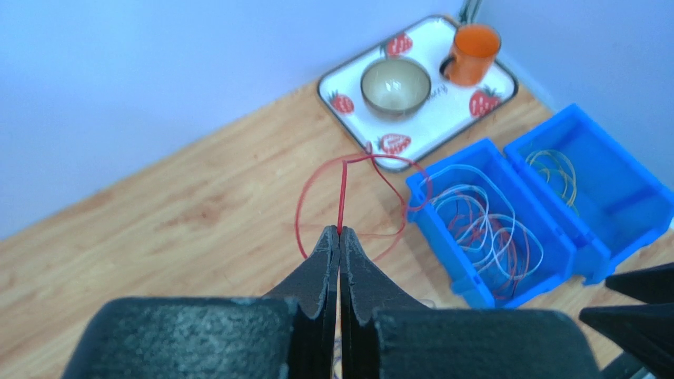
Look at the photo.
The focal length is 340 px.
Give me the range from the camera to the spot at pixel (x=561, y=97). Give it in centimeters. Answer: The depth is 72.2 cm.
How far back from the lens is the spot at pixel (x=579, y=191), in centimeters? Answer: It's 61.0 cm away.
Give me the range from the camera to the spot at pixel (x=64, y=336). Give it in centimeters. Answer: The camera is 53.9 cm from the spot at pixel (x=64, y=336).
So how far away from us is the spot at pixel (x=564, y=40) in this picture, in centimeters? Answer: About 65.2 cm.
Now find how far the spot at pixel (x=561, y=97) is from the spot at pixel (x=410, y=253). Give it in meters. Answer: Straight line: 0.487 m.
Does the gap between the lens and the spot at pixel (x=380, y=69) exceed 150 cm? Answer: No.
